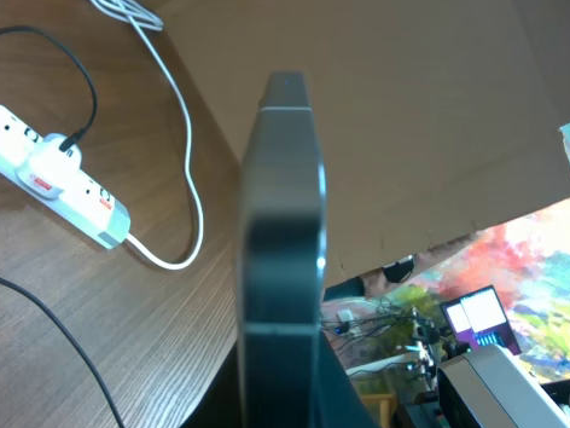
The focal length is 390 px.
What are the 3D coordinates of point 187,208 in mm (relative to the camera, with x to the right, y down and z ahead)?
(-174, -10, 698)

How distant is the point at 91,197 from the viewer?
47.6 cm

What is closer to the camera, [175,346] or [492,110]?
[175,346]

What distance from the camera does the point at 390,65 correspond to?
83.6 cm

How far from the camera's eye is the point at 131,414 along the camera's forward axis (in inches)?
17.22

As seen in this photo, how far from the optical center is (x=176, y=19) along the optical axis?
0.89m

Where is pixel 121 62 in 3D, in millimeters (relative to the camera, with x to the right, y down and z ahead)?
(-294, -272, 694)

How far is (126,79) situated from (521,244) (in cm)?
250.0

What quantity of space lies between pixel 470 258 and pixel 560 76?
1.92 metres

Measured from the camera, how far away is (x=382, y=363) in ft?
8.14

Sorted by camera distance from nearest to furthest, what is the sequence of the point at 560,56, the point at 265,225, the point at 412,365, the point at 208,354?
the point at 265,225 < the point at 208,354 < the point at 560,56 < the point at 412,365

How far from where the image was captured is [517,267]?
2.48 m

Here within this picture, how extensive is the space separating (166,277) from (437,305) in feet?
7.86

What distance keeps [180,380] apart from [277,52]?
0.69m

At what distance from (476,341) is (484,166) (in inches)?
80.72

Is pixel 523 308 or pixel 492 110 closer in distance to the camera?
pixel 492 110

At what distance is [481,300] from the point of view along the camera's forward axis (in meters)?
2.47

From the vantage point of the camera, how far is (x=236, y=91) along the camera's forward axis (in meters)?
0.92

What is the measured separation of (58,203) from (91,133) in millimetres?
158

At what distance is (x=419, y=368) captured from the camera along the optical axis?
83.16 inches

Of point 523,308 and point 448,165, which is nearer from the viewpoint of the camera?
point 448,165

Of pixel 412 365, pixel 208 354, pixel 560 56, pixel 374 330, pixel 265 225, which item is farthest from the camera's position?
pixel 374 330

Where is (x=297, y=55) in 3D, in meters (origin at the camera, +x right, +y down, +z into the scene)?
(0.027, -0.349, 0.863)
